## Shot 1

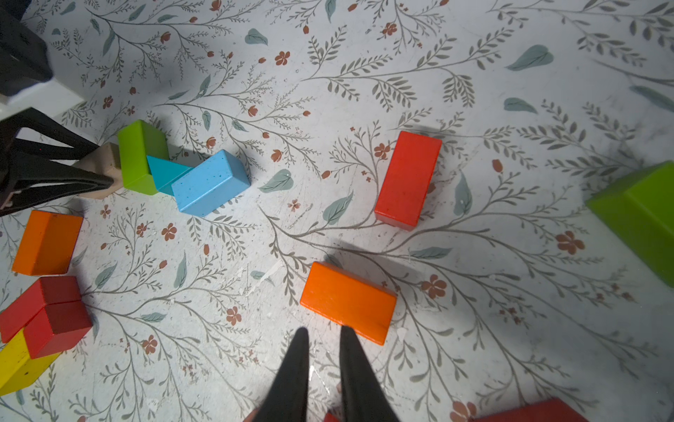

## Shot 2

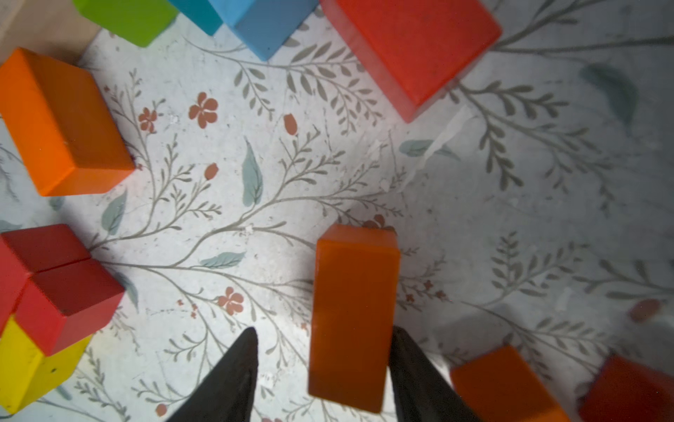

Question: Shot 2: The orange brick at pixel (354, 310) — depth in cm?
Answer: 8.3 centimeters

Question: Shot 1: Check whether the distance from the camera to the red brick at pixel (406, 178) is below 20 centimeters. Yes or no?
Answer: yes

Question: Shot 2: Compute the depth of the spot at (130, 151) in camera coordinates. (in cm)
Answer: 13.5 centimeters

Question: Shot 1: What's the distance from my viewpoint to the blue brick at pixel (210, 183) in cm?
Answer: 20.1 centimeters

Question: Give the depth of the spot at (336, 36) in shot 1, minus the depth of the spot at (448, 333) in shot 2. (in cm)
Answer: 13.1 centimeters

